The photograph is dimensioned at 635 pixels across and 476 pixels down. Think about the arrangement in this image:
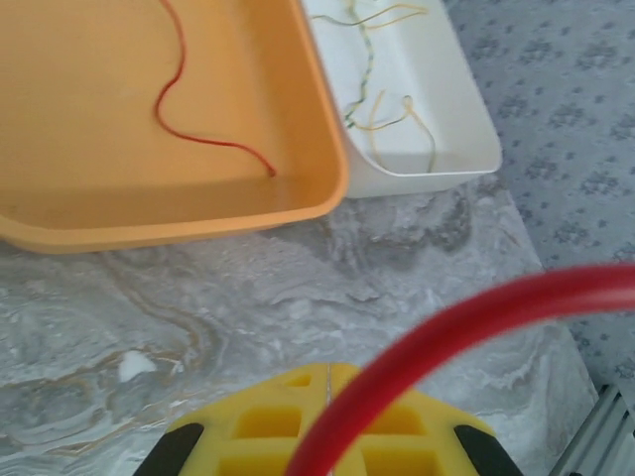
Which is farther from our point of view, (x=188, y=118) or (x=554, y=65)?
(x=554, y=65)

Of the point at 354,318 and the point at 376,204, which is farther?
the point at 376,204

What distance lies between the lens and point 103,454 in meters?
0.225

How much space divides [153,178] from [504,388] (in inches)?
17.26

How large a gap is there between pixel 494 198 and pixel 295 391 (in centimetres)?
57.9

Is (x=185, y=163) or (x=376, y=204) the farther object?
(x=376, y=204)

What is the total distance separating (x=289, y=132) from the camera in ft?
1.138

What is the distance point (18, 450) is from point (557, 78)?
0.750 metres

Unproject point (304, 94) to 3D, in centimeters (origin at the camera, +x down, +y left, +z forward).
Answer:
(-12.2, 1.6, 33.0)

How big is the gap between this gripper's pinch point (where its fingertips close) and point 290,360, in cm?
22.9

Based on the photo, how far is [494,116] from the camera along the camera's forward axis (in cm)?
68.1

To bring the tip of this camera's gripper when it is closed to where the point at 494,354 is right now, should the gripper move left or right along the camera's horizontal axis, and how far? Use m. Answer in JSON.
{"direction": "right", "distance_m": 0.205}

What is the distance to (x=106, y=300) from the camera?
0.250m

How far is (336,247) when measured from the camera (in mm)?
376

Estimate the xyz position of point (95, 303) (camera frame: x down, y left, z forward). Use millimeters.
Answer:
(42, 145, 246)

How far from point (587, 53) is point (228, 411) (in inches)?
27.92

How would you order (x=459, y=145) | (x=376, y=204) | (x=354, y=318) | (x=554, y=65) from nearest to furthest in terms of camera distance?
1. (x=354, y=318)
2. (x=376, y=204)
3. (x=459, y=145)
4. (x=554, y=65)

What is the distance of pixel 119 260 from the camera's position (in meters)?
0.263

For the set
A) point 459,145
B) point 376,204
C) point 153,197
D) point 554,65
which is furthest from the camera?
point 554,65

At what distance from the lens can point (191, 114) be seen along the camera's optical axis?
324 millimetres

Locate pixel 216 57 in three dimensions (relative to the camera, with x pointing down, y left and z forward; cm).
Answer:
(-16.7, 9.7, 35.6)

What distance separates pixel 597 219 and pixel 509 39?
1.068 ft

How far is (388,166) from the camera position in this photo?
1.486 feet

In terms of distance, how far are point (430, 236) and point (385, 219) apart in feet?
0.233

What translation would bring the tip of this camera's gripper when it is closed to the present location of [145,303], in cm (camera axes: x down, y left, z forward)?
(0.9, 12.2, 17.0)

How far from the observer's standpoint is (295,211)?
10.55 inches

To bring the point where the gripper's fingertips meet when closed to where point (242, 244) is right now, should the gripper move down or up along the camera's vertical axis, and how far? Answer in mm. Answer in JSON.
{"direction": "up", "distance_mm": 30}
